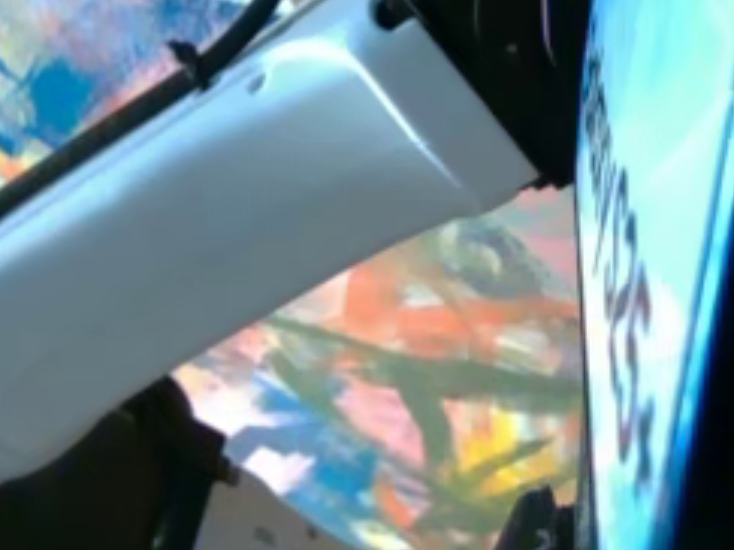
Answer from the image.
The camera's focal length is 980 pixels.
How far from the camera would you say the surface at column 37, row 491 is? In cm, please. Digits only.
30.8
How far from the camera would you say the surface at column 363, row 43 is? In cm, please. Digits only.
20.1
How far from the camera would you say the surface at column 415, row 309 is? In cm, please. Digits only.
114.6
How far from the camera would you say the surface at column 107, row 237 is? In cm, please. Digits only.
24.3
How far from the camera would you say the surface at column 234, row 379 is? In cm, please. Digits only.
131.0
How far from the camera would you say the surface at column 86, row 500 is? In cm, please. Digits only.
32.0
